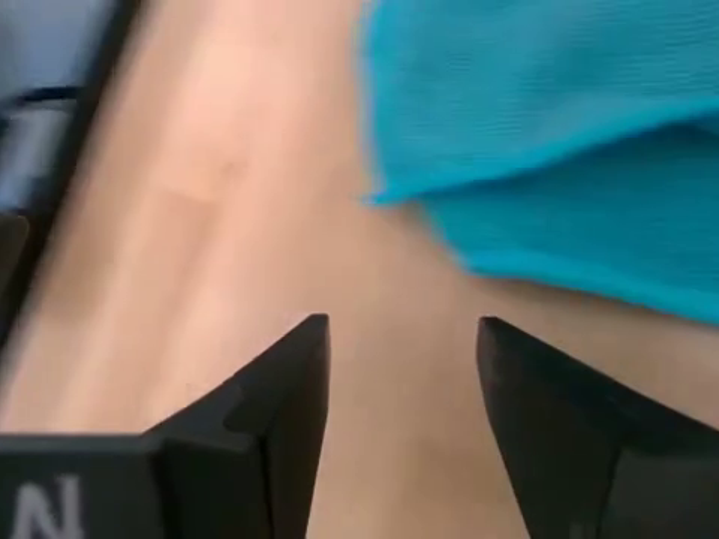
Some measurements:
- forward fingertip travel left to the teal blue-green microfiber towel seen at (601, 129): 2.1 centimeters
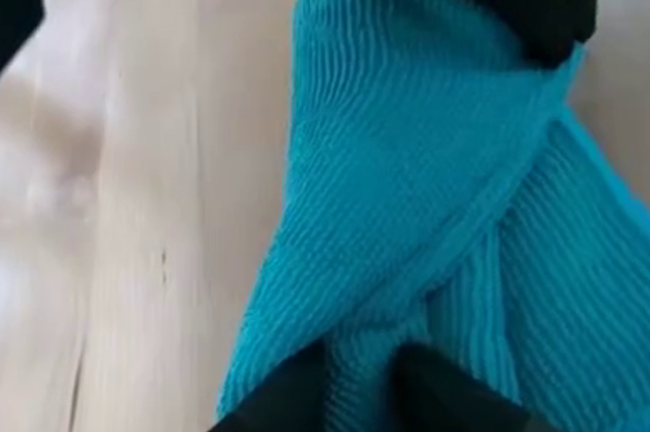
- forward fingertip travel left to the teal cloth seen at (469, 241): 1.3 centimeters
